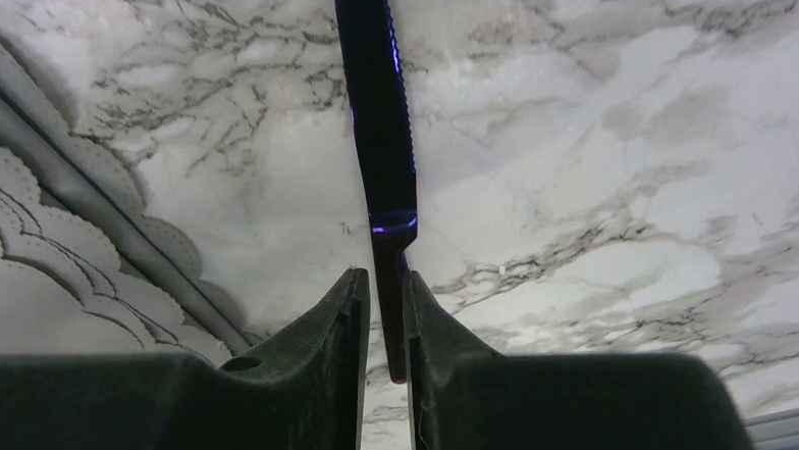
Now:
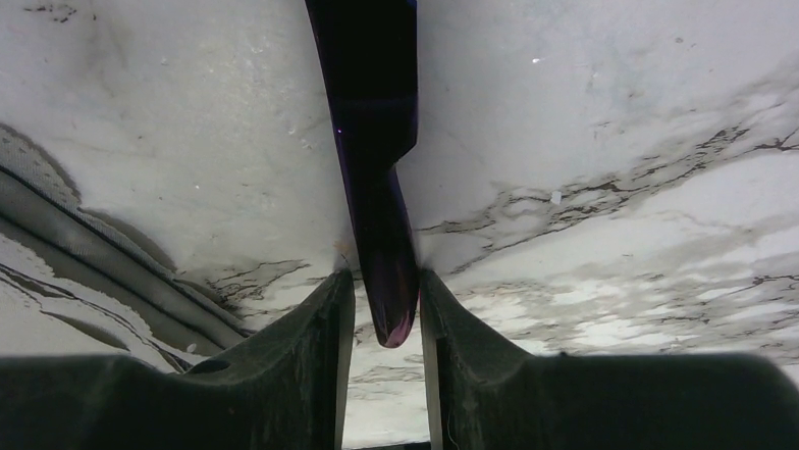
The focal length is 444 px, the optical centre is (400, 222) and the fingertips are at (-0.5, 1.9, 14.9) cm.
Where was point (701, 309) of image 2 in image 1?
[609, 348]
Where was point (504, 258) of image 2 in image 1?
[473, 311]
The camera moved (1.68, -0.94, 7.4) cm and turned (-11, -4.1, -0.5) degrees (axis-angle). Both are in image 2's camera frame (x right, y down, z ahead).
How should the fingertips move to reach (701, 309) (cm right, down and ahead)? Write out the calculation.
In image 1: (609, 348)
Lens distortion: small
Without the rotation = (609, 348) rotated by (11, 4.1, 0.5) degrees = (640, 264)
Shift in x = 640 - 701 = -61 px
Pixels from centre = 640 - 400 = 240 px
Depth = (focal length * move right - pixels from centre * move ahead) / shift = (444 * 1.68 - 240 * 7.4) / (-61) = (745.92 - 1776) / (-61) = -1030.08 / (-61) = 16.9 cm
Right of the camera = (x - centre x) * depth / focal length = (701 - 400) * 16.9 / 444 = 11.5 cm
Down from the camera = (y - centre y) * depth / focal length = (309 - 222) * 16.9 / 444 = 3.3 cm
From the fingertips = (right, down, depth) - fingertips = (11.5, 3.3, 16.9) - (-0.5, 1.9, 14.9) = (12.0, 1.4, 2.0) cm
Is that point where the fingertips would close? no
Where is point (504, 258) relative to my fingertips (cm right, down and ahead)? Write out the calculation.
In image 1: (473, 311)
Lens distortion: small
Without the rotation = (473, 311) rotated by (11, 4.1, 0.5) degrees = (504, 226)
Shift in y = 226 - 258 = -32 px
Pixels from centre = 226 - 222 = 4 px
Depth = (focal length * move down - pixels from centre * move ahead) / shift = (444 * (-0.94) - 4 * 7.4) / (-32) = (-417.36 - 29.6) / (-32) = -446.96 / (-32) = 14.0 cm
Right of the camera = (x - centre x) * depth / focal length = (504 - 400) * 14.0 / 444 = 3.3 cm
Down from the camera = (y - centre y) * depth / focal length = (258 - 222) * 14.0 / 444 = 1.1 cm
From the fingertips = (right, down, depth) - fingertips = (3.3, 1.1, 14.0) - (-0.5, 1.9, 14.9) = (3.8, -0.8, -0.9) cm
Is that point where the fingertips would close? maybe
